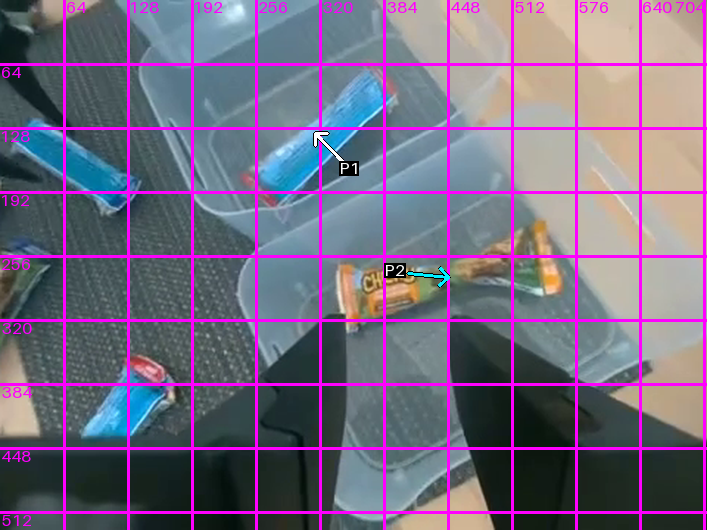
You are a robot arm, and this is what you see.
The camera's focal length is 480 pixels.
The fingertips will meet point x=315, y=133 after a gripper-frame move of 0.029 m left, 0.026 m up and 0.234 m forward.
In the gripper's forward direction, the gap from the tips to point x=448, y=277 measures 0.170 m.
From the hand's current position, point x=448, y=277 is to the right.
